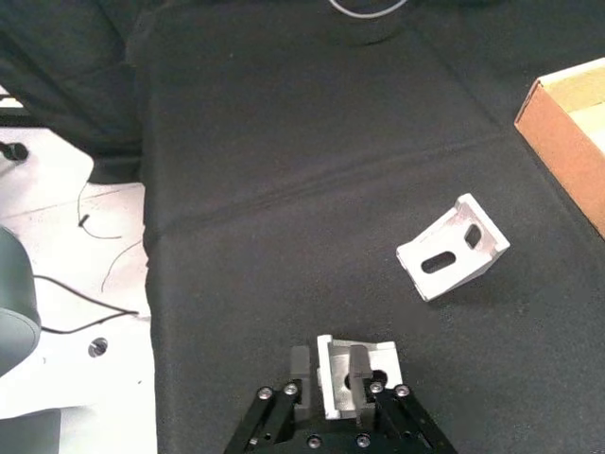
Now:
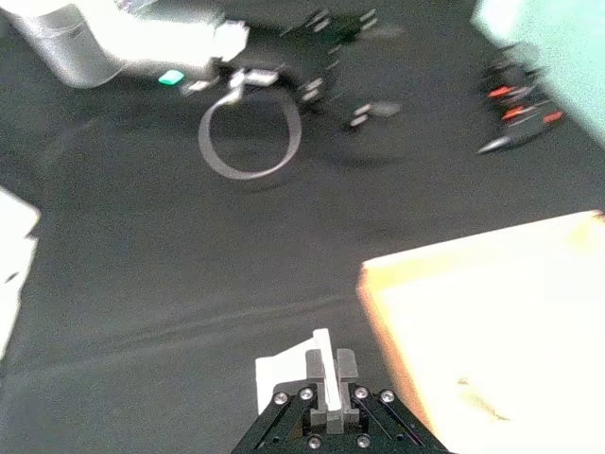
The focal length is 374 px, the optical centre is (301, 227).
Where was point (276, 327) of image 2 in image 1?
[431, 167]
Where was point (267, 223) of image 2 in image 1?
[393, 72]
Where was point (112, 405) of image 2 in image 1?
[278, 251]
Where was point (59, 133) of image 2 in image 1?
[140, 16]
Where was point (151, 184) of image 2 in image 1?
[254, 51]
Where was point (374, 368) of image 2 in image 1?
[552, 195]
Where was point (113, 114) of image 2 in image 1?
out of view
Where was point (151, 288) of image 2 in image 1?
[285, 144]
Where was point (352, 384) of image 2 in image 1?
on the gripper
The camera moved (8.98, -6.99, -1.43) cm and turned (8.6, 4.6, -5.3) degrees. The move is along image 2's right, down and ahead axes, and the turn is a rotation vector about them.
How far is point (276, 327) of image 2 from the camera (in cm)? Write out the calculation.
In image 1: (431, 167)
Lens distortion: small
Corrected for the turn = (431, 167) rotated by (-8.6, -4.6, 5.3) degrees = (399, 235)
Parallax in x = 399 - 276 = 123 px
Pixels from centre = 399 - 301 = 98 px
Depth = (focal length · move right - pixels from centre · move ahead) / parallax = (374 · 8.98 - 98 · (-1.43)) / 123 = (3358.52 - (-140.14)) / 123 = 3498.66 / 123 = 28.4 cm
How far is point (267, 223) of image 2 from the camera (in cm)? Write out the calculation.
In image 1: (393, 72)
Lens distortion: small
Corrected for the turn = (393, 72) rotated by (-8.6, -4.6, 5.3) degrees = (369, 143)
Parallax in x = 369 - 267 = 102 px
Pixels from centre = 369 - 301 = 68 px
Depth = (focal length · move right - pixels from centre · move ahead) / parallax = (374 · 8.98 - 68 · (-1.43)) / 102 = (3358.52 - (-97.24)) / 102 = 3455.76 / 102 = 33.9 cm
